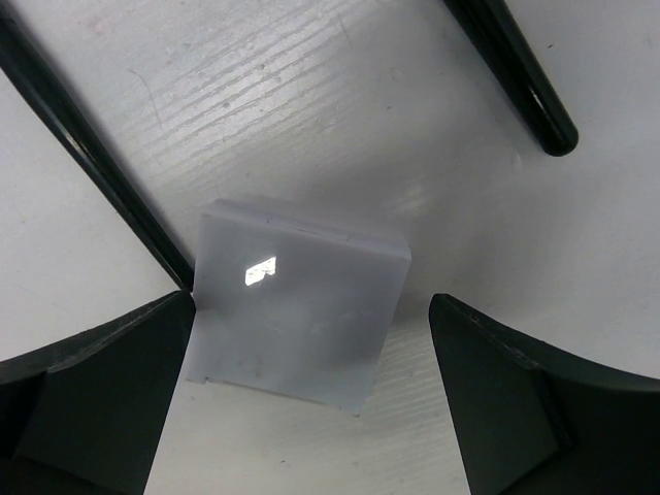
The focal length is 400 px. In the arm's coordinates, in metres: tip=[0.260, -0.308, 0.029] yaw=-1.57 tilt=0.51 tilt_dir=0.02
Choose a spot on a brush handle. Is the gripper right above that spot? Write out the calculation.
Brush handle: pixel (98, 166)
Going straight down, the gripper lands at: (311, 299)
Offset right in the picture ≈ -0.072 m
Offset up in the picture ≈ 0.048 m
Picture right, in the arm's axes = (cos(yaw), sin(yaw)) = (cos(-1.57), sin(-1.57)) = (0.001, -1.000)
Picture up, in the arm's axes = (-sin(yaw), cos(yaw)) = (1.000, 0.001)
Move = offset right · picture right + offset up · picture up = -0.072 · (0.001, -1.000) + 0.048 · (1.000, 0.001) = (0.048, 0.072) m
Goal = tip + move = (0.260, -0.308) + (0.048, 0.072) = (0.308, -0.236) m
Distance to move = √(0.048² + 0.072²) = 0.087 m
Lined up (within 0.02 m)? 0.087 ≥ 0.02, so no
